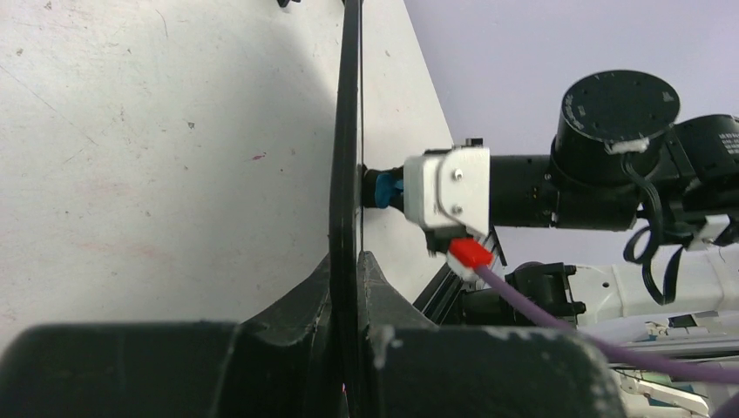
Need depth of the spot at pixel (555,18) from the camera. Report lengths in millimeters. No need to be exact.

Approx. 638 millimeters.

Need depth of the spot at pixel (582,137) from the camera. Report lengths in millimeters. No need to be exact.

Approx. 210 millimeters.

Need depth of the spot at pixel (709,229) from the camera. Report lengths in millimeters. No need to be exact.

Approx. 234 millimeters.

Need depth of the spot at pixel (125,232) from the camera. Report lengths in millimeters. No need to be exact.

Approx. 193 millimeters.

Need depth of the spot at pixel (44,281) from the camera. Report lengths in millimeters. No need to be exact.

Approx. 160 millimeters.

Need depth of the spot at pixel (296,369) from the camera. Report lengths in millimeters. No need to be exact.

Approx. 48 millimeters.

For the log: distance between the spot at pixel (709,229) and the spot at pixel (125,232)? Report lengths in millimeters. No need to be exact.

Approx. 342 millimeters.

How far back from the lens is the spot at pixel (77,50)? Report lengths in millimeters. No need to be exact.

Approx. 195 millimeters.

